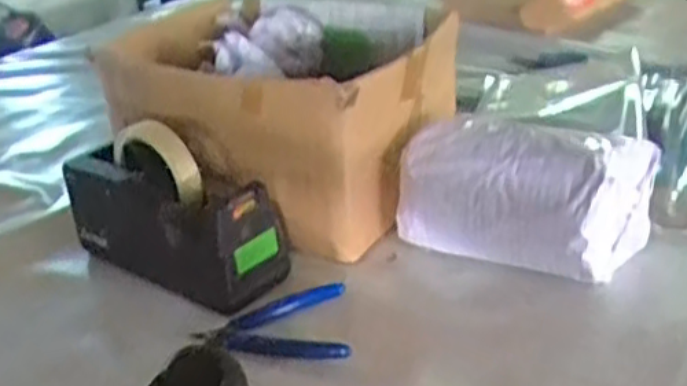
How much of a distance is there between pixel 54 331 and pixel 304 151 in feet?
0.784

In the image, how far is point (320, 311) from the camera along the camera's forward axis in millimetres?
620

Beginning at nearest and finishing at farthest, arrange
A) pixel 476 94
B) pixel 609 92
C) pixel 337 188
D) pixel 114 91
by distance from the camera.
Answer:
pixel 337 188, pixel 114 91, pixel 609 92, pixel 476 94

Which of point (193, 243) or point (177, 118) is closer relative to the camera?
point (193, 243)

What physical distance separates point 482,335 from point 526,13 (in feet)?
2.247

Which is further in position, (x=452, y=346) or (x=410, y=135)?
(x=410, y=135)

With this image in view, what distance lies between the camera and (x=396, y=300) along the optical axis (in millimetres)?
628

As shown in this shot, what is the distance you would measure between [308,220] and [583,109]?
0.357 metres

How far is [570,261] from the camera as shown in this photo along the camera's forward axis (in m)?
0.600

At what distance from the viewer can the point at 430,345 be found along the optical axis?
0.571 m

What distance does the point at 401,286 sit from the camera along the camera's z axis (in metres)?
0.645

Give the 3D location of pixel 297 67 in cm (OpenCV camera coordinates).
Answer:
(-4.7, -12.8, 82.8)

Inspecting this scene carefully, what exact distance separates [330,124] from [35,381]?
11.37 inches

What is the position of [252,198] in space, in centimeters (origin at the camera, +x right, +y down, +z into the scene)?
(-6.9, 0.4, 61.6)

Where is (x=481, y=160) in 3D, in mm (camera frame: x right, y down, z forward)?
(107, -26, 626)

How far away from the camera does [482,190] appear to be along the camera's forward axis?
61.2 cm

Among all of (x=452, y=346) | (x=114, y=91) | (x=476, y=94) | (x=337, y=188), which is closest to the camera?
(x=452, y=346)

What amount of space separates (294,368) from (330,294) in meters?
0.084

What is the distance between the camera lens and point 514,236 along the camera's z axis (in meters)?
0.614

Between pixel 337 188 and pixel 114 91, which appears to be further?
pixel 114 91

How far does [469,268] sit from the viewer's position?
648 mm

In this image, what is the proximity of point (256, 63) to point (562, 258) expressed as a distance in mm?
319

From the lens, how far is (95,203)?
681mm
